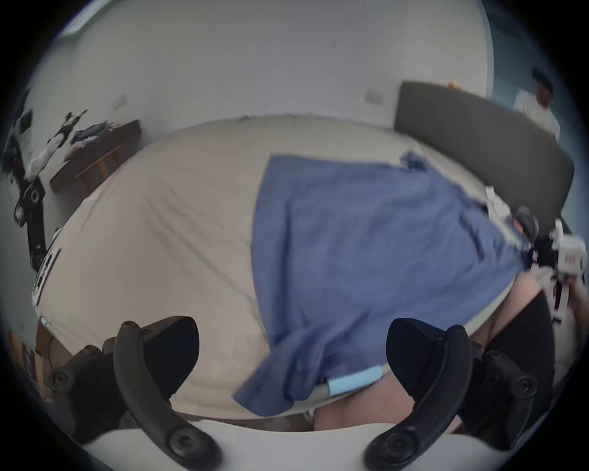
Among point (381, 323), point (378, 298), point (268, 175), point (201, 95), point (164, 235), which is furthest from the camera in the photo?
point (201, 95)

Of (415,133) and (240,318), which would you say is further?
(415,133)

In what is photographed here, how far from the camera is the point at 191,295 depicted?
166 mm

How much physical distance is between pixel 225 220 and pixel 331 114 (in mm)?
1352

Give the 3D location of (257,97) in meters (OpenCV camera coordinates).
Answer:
(-0.268, -1.010, 0.990)

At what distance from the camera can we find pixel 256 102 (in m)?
1.013

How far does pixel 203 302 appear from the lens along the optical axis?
6.39 inches

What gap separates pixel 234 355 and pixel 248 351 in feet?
0.047

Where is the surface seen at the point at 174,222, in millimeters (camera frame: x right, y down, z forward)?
(-202, -23, 247)

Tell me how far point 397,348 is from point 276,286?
133 mm

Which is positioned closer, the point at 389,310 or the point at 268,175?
the point at 389,310

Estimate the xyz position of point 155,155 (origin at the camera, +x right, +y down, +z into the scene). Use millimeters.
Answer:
(-620, -358, 558)

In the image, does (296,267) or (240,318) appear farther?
(296,267)

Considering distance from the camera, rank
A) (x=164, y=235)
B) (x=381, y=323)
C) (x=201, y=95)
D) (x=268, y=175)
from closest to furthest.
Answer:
(x=381, y=323) < (x=164, y=235) < (x=268, y=175) < (x=201, y=95)

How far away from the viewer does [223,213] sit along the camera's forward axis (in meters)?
0.270

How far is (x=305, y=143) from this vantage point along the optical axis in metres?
0.628

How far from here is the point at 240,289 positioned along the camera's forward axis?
178mm

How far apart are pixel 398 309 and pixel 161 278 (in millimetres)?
285

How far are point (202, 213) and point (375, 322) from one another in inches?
11.60

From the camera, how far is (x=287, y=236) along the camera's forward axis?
233mm

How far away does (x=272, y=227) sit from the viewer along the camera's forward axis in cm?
24.5

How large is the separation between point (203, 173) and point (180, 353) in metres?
0.433

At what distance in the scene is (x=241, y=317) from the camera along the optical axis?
0.156 m
